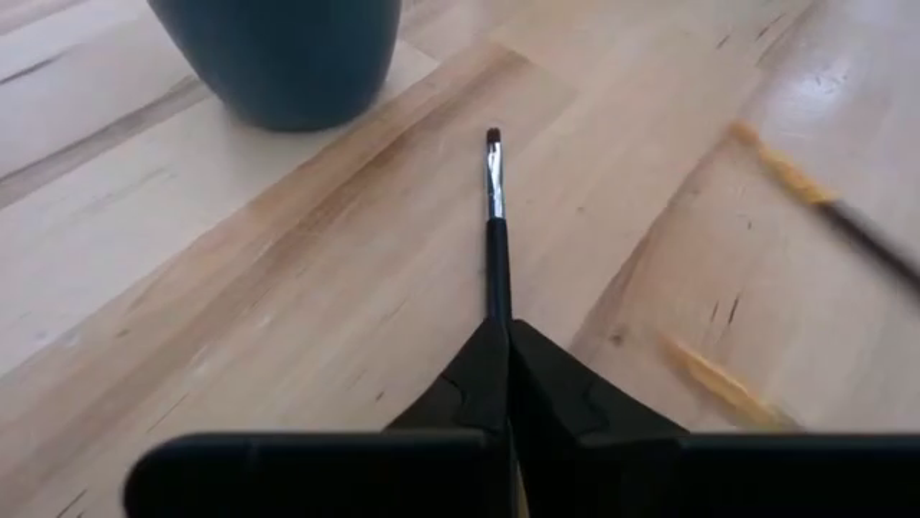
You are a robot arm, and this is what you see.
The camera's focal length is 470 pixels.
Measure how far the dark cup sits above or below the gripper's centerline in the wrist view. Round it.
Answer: up by 6 centimeters
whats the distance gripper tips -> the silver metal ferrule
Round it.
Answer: roughly 6 centimeters
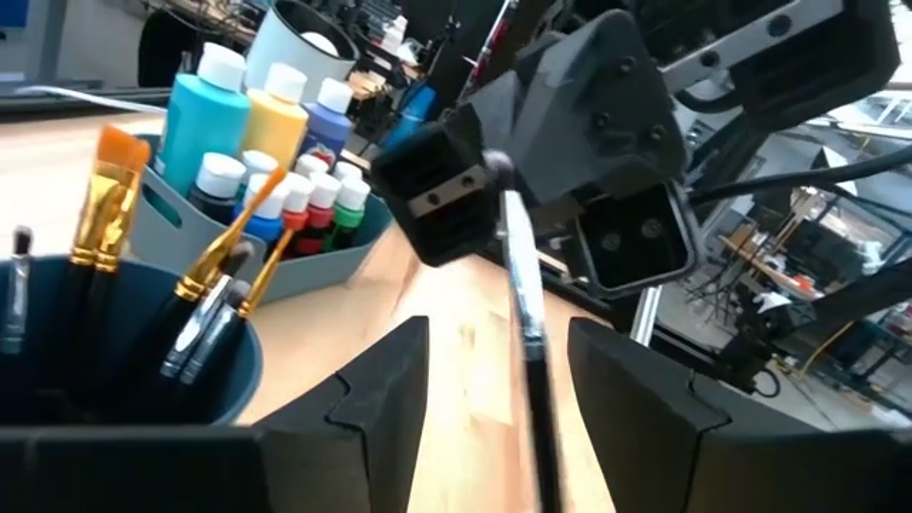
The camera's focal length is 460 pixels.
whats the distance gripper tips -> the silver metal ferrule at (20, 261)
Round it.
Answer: roughly 15 centimeters
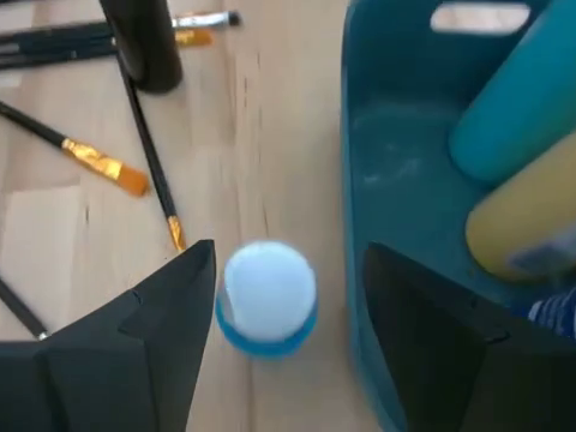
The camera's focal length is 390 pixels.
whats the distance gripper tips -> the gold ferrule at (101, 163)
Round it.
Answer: roughly 17 centimeters
